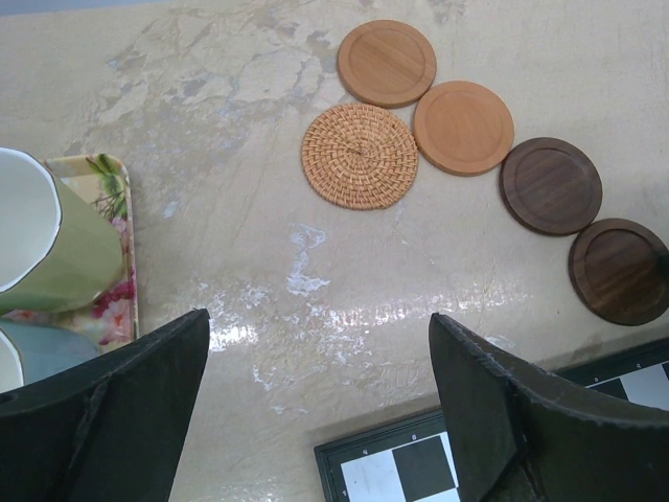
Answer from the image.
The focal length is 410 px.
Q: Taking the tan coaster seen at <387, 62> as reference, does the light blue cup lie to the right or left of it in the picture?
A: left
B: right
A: A
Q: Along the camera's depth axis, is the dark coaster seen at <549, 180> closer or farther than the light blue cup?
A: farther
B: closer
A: A
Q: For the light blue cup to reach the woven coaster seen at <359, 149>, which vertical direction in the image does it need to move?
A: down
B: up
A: B
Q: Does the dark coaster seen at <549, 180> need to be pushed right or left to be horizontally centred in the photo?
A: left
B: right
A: A
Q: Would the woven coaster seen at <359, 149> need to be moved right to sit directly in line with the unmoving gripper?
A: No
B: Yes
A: A
